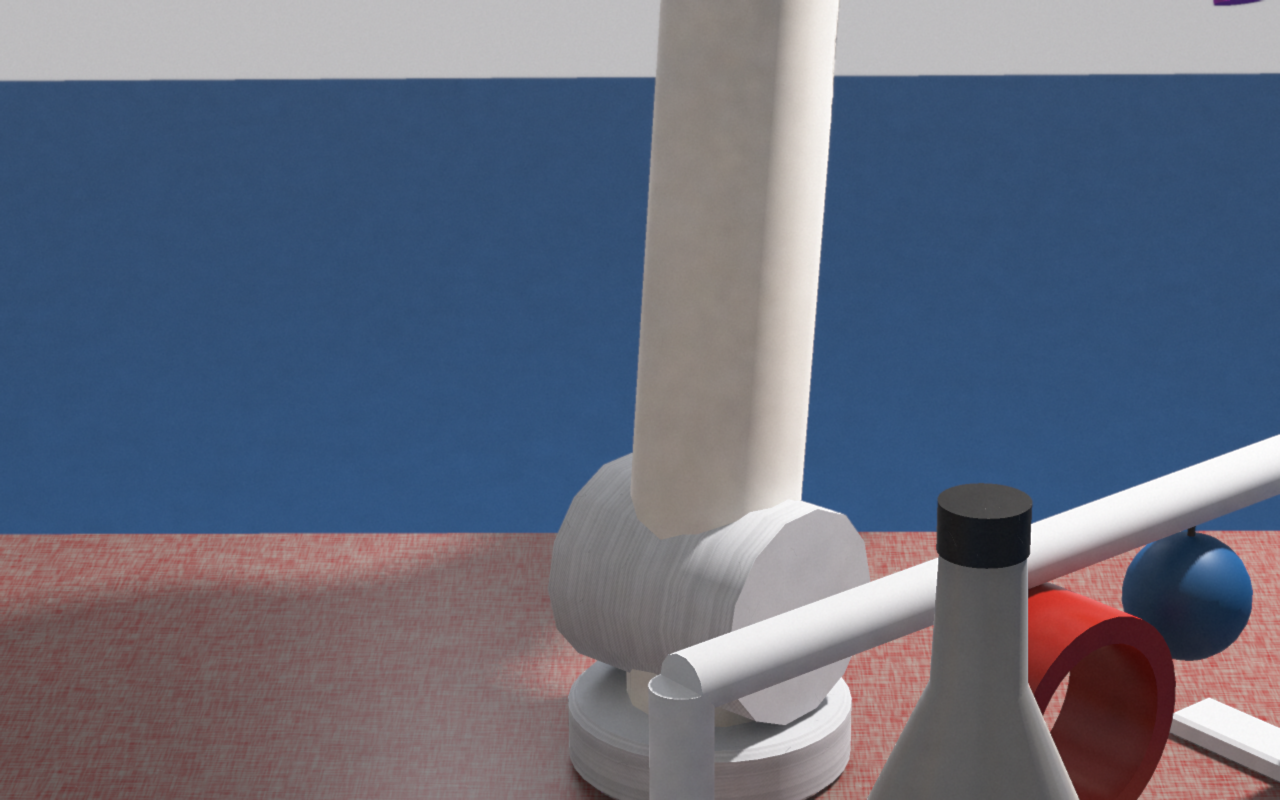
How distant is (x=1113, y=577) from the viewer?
1.60m

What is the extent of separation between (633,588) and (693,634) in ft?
0.13

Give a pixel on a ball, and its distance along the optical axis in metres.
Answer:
(1190, 593), 1.232 metres

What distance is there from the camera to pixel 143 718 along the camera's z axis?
4.740 feet

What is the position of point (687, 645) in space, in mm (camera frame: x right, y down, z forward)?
(22, 113, 1315)

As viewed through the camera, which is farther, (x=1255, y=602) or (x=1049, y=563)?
(x=1255, y=602)

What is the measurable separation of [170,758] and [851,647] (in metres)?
0.43

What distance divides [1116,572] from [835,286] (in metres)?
2.65

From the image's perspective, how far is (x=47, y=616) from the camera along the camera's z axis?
61.53 inches

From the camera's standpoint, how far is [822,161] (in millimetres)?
1301

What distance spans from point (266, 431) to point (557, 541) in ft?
7.78

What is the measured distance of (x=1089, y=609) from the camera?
116.1 cm

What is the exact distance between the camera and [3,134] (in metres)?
5.12

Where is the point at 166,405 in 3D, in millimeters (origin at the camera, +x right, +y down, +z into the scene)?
(-626, 7, 3788)

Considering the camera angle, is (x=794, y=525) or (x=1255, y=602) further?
(x=1255, y=602)

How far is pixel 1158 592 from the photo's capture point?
4.060 feet

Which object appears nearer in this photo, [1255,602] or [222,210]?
[1255,602]

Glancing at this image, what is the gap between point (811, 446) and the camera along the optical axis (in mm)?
3622
